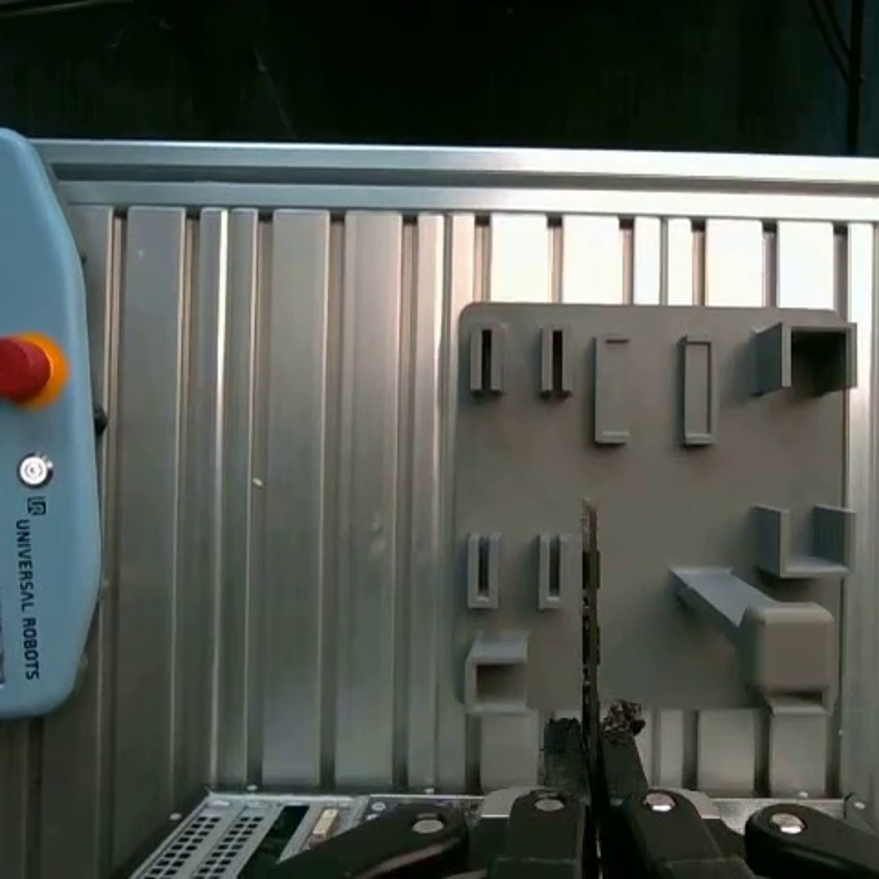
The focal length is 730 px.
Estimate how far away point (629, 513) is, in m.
0.390
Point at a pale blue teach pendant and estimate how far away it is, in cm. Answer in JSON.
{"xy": [22, 367], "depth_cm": 33.6}
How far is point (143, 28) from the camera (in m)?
1.198
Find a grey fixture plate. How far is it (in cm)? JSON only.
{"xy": [647, 513], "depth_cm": 39.0}
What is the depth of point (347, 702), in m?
0.391
